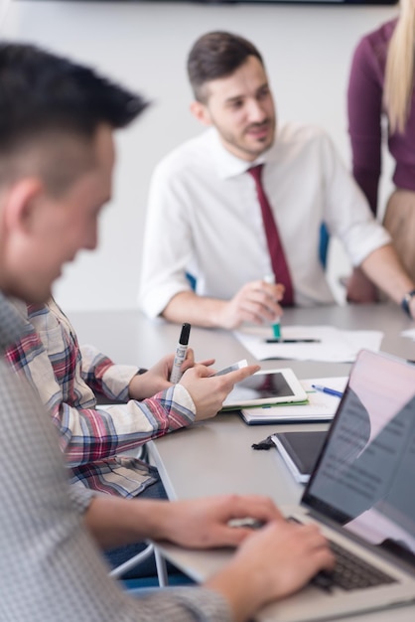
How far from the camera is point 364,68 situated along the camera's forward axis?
254 centimetres

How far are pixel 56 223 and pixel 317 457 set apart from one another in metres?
0.54

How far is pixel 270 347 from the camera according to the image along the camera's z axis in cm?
189

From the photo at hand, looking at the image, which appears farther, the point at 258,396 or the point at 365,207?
the point at 365,207

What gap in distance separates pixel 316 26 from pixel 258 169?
140 centimetres

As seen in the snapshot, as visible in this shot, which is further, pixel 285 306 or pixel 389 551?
pixel 285 306

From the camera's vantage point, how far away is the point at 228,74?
7.48 ft

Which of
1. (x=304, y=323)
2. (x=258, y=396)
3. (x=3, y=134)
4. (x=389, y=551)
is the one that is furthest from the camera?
(x=304, y=323)

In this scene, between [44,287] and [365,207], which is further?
[365,207]

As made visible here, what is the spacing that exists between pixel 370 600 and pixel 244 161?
5.52 feet

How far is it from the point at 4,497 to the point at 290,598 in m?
0.32

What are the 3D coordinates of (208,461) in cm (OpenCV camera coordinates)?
(0, 23, 125)

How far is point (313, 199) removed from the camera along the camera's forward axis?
2461mm

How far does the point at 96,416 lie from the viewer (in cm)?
133

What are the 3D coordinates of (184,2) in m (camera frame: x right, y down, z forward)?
(-0.10, -1.26, 3.34)

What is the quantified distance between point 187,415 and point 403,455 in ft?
1.48

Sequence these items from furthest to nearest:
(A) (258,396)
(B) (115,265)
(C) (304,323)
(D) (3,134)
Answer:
(B) (115,265) → (C) (304,323) → (A) (258,396) → (D) (3,134)

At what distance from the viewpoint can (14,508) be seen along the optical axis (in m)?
0.75

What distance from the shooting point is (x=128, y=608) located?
79 cm

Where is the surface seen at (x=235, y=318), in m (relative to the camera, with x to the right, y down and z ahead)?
(0.07, 0.02, 1.99)

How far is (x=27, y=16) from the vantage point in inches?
128

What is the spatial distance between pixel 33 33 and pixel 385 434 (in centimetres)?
274

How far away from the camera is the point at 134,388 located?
159cm
